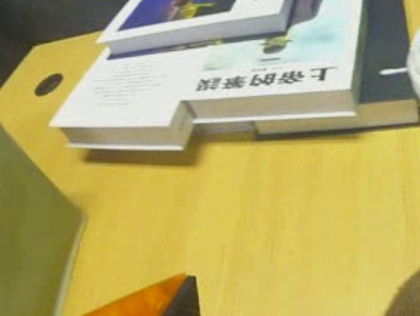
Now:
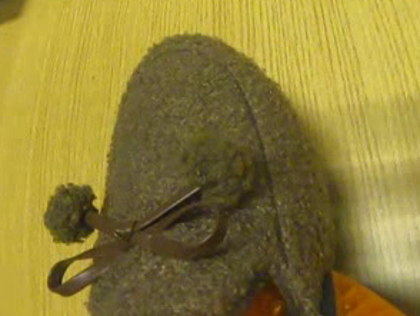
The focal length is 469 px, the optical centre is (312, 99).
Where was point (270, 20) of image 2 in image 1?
out of view
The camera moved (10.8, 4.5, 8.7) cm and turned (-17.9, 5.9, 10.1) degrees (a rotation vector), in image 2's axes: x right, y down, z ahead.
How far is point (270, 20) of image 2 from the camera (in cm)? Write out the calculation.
Match in image 1: out of view, so can't triangulate
Depth ~ 27.5 cm
